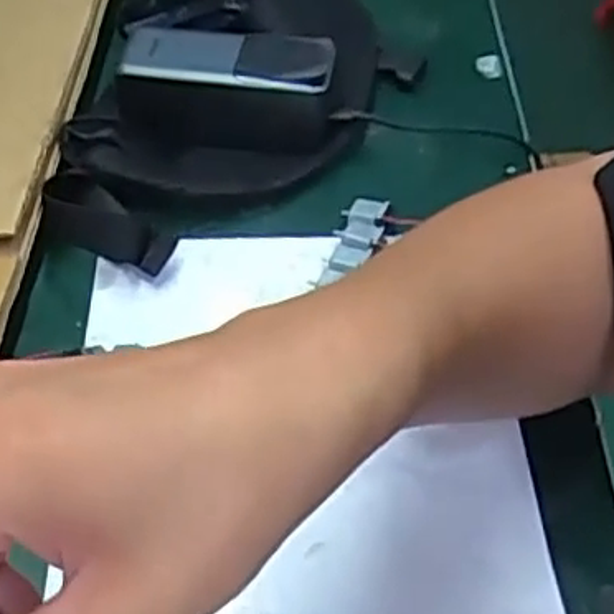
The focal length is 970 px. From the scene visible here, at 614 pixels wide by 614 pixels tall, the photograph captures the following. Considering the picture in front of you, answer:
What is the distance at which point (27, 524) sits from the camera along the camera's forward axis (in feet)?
0.72

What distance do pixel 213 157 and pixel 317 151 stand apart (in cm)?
6.3

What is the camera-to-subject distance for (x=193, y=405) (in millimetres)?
235

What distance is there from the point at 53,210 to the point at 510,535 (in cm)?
27.4

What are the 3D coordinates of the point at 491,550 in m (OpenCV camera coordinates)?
(0.075, 0.101, 0.423)

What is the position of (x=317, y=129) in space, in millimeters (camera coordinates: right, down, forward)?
(5, -108, 598)

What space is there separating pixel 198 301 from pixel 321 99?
0.483 ft

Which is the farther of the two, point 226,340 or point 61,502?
point 226,340

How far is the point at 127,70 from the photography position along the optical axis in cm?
57.7

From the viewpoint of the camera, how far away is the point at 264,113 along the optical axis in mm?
586

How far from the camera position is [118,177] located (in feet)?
1.79

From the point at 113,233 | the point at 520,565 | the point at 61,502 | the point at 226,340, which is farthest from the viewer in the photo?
the point at 113,233

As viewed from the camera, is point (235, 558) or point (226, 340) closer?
point (235, 558)

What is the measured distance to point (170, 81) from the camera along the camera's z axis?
579 mm

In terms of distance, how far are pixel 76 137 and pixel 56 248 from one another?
0.08 meters

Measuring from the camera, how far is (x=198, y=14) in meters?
0.69

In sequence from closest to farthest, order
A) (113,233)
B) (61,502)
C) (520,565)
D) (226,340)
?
(61,502)
(226,340)
(520,565)
(113,233)

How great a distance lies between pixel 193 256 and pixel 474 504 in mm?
204

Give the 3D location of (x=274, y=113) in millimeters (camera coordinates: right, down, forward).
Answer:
(-20, -117, 586)

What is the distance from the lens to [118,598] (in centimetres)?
22.8

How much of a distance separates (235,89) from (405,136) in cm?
10.8

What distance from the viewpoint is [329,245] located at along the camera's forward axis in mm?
541
